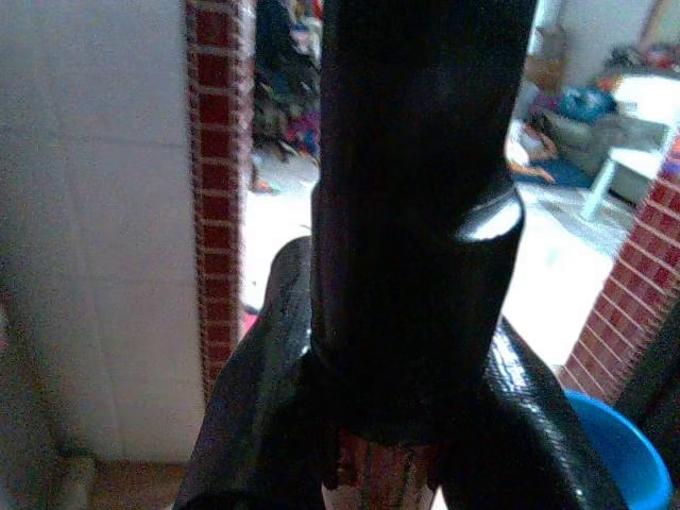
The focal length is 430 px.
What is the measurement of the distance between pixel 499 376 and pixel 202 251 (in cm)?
68.4

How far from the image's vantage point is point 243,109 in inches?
23.95

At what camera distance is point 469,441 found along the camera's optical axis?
61 mm

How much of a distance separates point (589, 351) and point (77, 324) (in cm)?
111.6

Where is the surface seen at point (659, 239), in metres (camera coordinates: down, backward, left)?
(-0.032, -0.890, -0.638)

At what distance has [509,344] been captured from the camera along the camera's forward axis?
0.210 ft

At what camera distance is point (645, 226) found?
3.036 feet

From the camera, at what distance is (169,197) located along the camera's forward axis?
0.653m

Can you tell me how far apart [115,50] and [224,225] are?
270 millimetres

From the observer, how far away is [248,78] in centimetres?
63.6

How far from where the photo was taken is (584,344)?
107.7 centimetres

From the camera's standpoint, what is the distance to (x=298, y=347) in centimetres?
6.1

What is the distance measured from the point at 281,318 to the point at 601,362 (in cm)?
115.5

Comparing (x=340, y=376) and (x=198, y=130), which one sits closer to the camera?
(x=340, y=376)

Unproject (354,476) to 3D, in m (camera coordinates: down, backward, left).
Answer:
(0.035, -0.068, -0.001)

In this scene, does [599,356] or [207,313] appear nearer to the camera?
[207,313]

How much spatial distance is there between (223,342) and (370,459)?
2.531 feet

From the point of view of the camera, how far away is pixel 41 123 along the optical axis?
59.3cm

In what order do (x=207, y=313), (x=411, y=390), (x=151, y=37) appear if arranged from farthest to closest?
(x=207, y=313) → (x=151, y=37) → (x=411, y=390)

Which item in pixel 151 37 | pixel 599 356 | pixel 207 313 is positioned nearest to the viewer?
pixel 151 37

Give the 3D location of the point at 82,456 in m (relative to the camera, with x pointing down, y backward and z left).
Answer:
(0.424, -0.912, 0.558)

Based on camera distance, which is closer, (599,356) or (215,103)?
(215,103)

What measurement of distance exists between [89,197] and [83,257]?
4.49 inches
